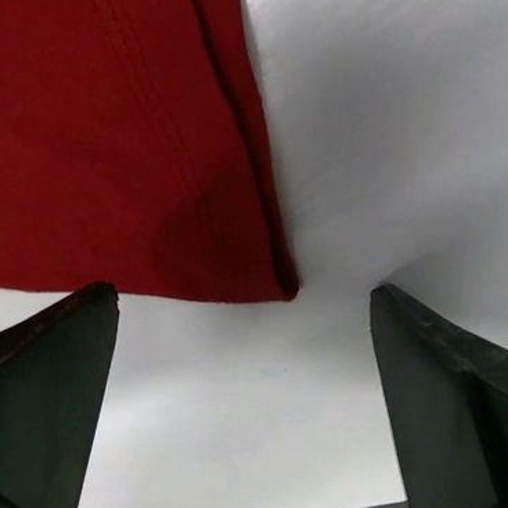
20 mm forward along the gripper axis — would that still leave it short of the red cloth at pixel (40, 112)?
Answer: Yes.
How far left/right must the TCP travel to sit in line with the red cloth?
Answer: 53 mm left.
